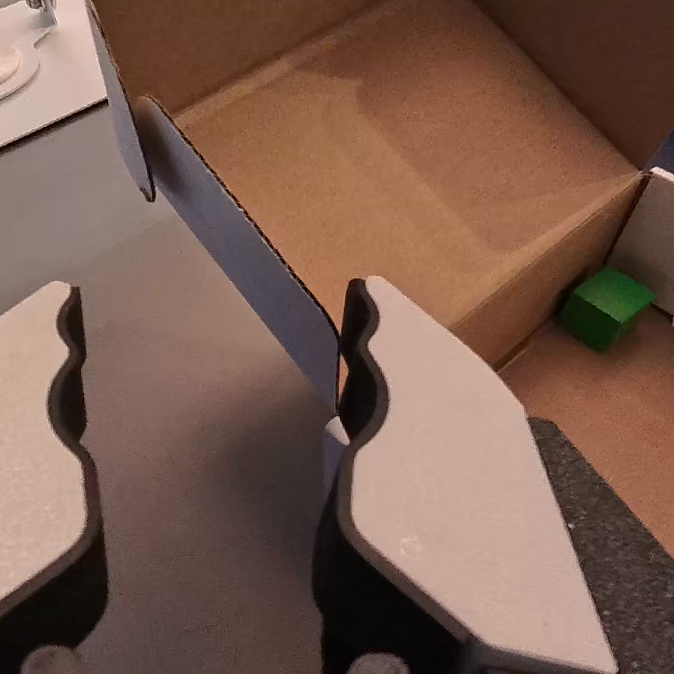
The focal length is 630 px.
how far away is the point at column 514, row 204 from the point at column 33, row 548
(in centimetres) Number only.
18.7
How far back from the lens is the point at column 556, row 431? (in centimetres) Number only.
9.7
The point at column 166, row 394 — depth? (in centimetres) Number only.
23.8
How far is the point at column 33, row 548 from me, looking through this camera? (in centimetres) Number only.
6.6
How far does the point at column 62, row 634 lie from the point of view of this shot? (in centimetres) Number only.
6.8
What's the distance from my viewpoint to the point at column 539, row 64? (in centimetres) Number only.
23.6
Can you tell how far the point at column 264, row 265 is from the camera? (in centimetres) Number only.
14.7
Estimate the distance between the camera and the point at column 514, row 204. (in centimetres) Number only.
21.6
